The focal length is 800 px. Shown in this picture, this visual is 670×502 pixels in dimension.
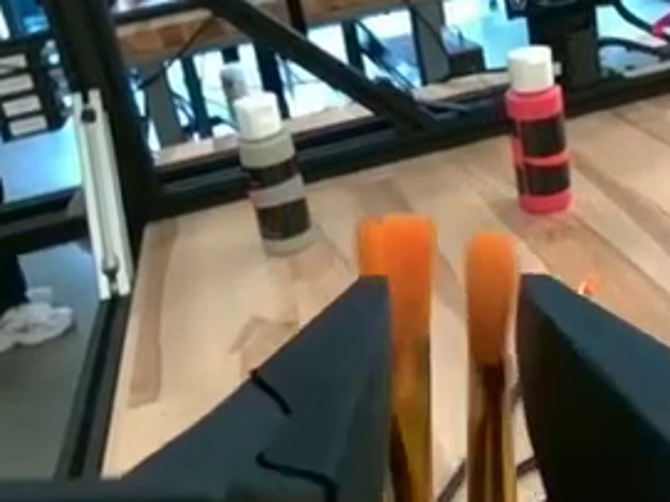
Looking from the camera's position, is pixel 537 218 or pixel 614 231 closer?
pixel 614 231

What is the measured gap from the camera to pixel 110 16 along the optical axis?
555mm

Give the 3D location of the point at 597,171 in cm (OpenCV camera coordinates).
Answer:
(17.7, -5.3, 52.7)

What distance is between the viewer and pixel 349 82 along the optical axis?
594mm

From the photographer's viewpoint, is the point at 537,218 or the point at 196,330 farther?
the point at 537,218

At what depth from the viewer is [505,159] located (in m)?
0.58

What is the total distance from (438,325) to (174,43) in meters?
1.27

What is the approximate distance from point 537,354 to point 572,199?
428mm

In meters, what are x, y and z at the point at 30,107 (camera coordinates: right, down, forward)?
(-0.606, -0.291, 1.637)

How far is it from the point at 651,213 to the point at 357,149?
0.24 meters

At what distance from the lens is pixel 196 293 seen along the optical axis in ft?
1.62

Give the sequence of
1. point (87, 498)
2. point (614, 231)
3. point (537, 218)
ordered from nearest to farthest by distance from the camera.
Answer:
1. point (87, 498)
2. point (614, 231)
3. point (537, 218)

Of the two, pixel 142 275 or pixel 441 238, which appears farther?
pixel 142 275

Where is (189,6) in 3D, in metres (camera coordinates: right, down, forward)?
(-0.291, -0.495, 1.609)

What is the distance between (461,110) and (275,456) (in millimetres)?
586

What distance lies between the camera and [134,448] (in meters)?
0.37

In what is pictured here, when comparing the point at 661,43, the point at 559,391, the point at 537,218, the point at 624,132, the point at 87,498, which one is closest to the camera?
the point at 87,498

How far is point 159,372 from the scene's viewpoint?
0.42 m

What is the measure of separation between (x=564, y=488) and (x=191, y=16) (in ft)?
5.21

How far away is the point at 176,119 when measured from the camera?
1.63 m

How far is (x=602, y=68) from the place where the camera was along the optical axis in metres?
0.63

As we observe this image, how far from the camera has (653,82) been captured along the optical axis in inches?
24.81

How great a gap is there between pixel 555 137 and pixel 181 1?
1323mm
